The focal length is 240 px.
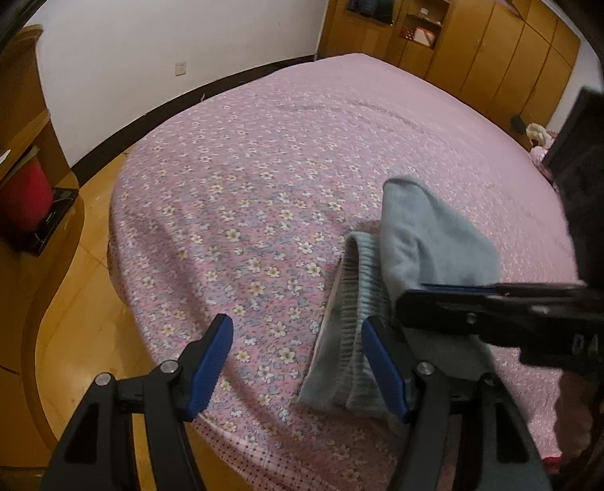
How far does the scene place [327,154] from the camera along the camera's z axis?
0.880 ft

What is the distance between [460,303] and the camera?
93mm

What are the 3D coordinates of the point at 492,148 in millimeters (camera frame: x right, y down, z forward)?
(603, -315, 548)

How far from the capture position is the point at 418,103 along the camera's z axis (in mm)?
557

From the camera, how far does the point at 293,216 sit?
0.677ft

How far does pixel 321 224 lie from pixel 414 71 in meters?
2.903

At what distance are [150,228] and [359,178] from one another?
0.215 m

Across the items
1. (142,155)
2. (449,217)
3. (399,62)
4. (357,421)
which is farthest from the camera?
(399,62)

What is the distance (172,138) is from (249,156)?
11.0 centimetres

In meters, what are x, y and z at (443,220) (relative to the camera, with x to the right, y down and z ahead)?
(0.107, -0.020, 0.161)

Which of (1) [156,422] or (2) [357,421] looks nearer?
(1) [156,422]

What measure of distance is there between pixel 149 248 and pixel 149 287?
3.5cm

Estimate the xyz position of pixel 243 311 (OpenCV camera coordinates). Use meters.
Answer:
(-0.043, 0.048, 0.170)

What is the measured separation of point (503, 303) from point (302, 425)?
0.461ft

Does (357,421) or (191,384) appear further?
(357,421)

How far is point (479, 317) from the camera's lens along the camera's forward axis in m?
0.086

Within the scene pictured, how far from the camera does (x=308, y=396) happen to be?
135 mm

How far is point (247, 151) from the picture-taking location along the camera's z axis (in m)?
0.246

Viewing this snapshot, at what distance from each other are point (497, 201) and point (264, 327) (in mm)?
423

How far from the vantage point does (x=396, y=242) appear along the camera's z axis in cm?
14.3

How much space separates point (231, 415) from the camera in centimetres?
13.9

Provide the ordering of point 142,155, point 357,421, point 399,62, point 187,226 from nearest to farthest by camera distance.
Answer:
1. point 357,421
2. point 187,226
3. point 142,155
4. point 399,62

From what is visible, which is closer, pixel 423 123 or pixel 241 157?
pixel 241 157
